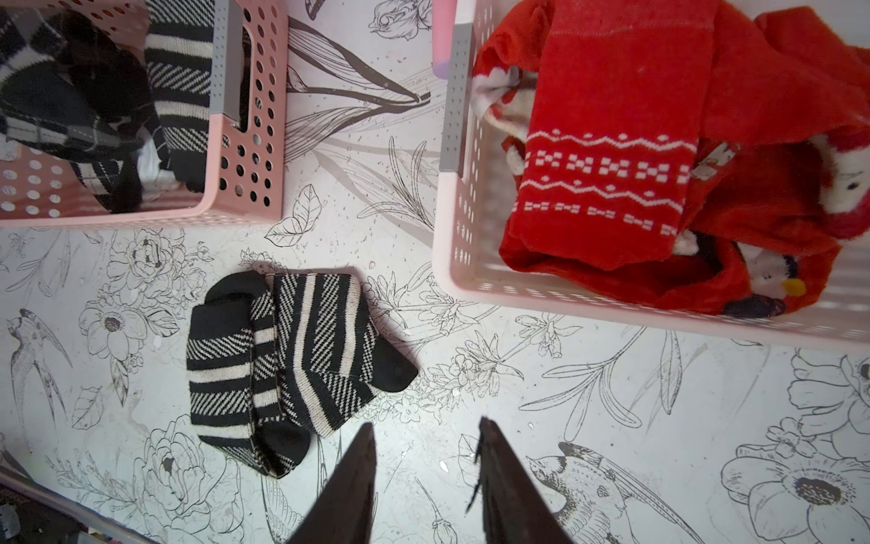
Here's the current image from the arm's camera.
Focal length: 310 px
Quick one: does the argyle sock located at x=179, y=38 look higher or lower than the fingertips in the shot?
Higher.
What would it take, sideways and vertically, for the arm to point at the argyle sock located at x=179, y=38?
Left: 7.9 inches / up: 5.2 inches.
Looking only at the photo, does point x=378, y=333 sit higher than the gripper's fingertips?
Yes.
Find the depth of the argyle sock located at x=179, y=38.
9.6 inches.
